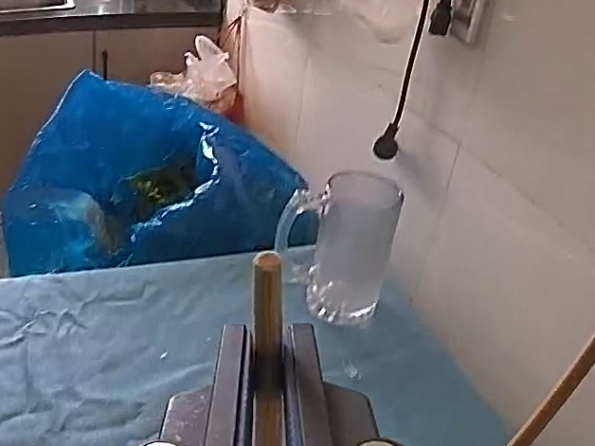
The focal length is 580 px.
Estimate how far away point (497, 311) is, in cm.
66.5
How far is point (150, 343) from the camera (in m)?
0.559
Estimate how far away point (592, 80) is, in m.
0.506
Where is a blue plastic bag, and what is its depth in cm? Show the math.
Location: (129, 175)
Edges: (17, 177), (273, 152)
Span in pixels = √((273 - 17)² + (177 - 152)²) = 257 px
Physical span ≈ 39.3 cm
Depth = focal length × physical span / span in pixels = 580 × 39.3 / 257 = 88.7 cm
